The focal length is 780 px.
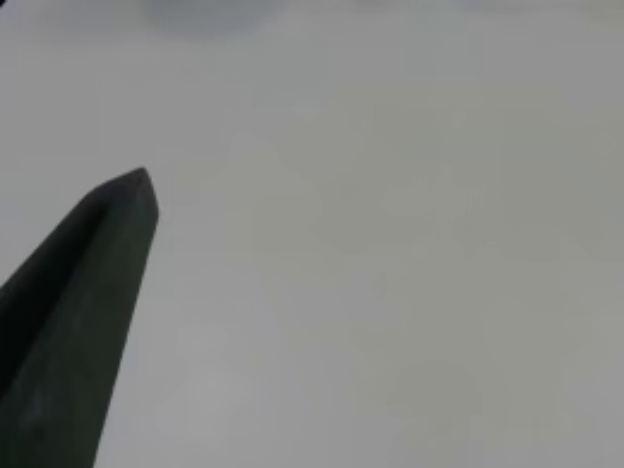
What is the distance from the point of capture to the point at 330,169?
359 millimetres

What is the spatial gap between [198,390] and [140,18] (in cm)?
27.3

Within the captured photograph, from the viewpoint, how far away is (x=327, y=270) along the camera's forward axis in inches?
12.37

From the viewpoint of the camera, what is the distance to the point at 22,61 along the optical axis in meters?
0.445

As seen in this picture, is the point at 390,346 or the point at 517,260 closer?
the point at 390,346

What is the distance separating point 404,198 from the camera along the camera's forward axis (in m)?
0.342

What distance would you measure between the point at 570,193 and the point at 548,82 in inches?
3.47

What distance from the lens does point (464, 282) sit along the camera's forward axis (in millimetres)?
304

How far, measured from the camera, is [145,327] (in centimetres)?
30.2

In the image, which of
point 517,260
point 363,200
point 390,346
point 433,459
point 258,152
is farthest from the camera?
point 258,152

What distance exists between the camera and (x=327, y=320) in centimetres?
29.6

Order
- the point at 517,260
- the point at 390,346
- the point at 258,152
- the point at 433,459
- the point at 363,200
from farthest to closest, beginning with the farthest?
1. the point at 258,152
2. the point at 363,200
3. the point at 517,260
4. the point at 390,346
5. the point at 433,459

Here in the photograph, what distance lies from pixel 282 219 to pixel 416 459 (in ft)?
0.415

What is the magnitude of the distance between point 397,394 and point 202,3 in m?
0.303

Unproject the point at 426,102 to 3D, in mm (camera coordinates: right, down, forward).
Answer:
(59, -67, 392)

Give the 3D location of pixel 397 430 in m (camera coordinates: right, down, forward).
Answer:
(0.029, 0.066, 0.259)

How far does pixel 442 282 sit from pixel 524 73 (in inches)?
6.18

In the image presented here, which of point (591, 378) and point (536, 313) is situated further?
point (536, 313)

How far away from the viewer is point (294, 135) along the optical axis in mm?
380

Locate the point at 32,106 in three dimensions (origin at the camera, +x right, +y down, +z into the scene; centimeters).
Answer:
(-14.1, -6.5, 41.1)

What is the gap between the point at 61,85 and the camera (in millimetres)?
425

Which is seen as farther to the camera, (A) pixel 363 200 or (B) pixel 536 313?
(A) pixel 363 200

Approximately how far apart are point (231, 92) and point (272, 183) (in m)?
0.077
